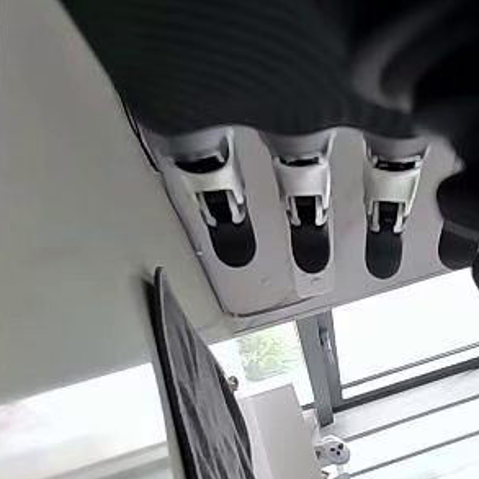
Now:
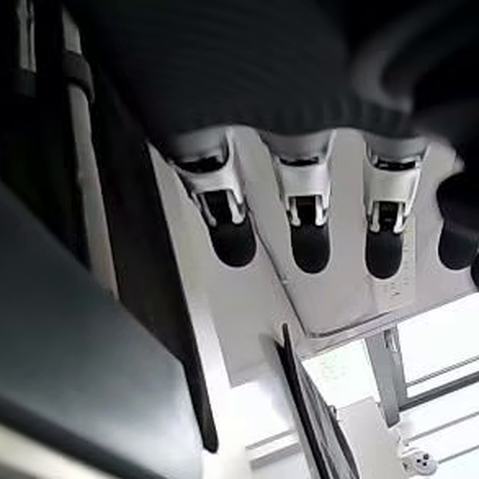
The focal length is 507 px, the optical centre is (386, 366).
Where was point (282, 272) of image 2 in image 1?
[197, 243]
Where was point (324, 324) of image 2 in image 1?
[244, 303]
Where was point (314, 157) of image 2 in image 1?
on the gripper
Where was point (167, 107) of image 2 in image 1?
on the gripper
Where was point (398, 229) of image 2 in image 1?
on the gripper
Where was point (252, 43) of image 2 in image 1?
on the gripper
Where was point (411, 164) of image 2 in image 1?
on the gripper
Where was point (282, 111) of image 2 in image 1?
on the gripper
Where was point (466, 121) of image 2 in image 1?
on the gripper
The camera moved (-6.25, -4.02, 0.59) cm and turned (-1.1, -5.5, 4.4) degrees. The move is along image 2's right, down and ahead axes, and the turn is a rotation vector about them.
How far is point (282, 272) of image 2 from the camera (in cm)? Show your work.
Same point in image 1: (197, 243)
Lens distortion: small
Corrected for the turn = (197, 243) rotated by (1.1, 5.5, -4.4) degrees = (241, 249)
Parallax in x = 241 - 282 = -41 px
Pixels from centre = 241 - 386 = -145 px
Depth = (focal length * move right - pixels from centre * move ahead) / parallax = (507 * (-6.25) - (-145) * 0.59) / (-41) = (-3168.75 - (-85.55)) / (-41) = -3083.2 / (-41) = 75.2 cm
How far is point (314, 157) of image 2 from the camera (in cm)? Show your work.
Same point in image 1: it moves with the camera, so can't triangulate
Depth: about 14.3 cm
